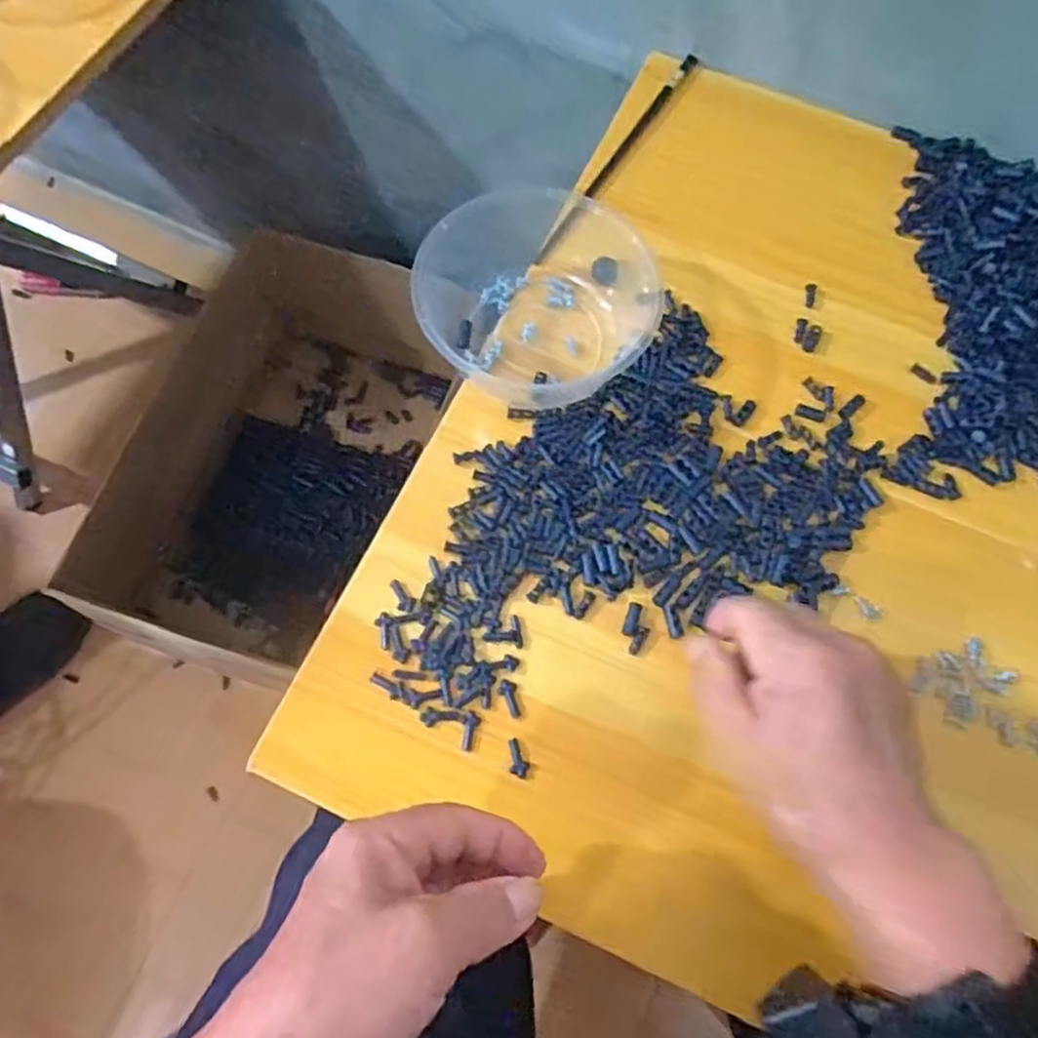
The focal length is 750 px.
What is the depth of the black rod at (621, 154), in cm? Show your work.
Edge pixels: (696, 56), (535, 263)
True size: about 19.2 cm
Apparent size = sqrt((696 - 535)^2 + (263 - 56)^2) = 262 px
Depth = focal length * true size / apparent size = 750 * 19.2 / 262 = 55.0 cm
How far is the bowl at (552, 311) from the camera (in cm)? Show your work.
Edge pixels: (410, 297), (665, 297)
True size: about 16.1 cm
Apparent size = 665 - 410 = 255 px
Depth = focal length * true size / apparent size = 750 * 16.1 / 255 = 47.4 cm
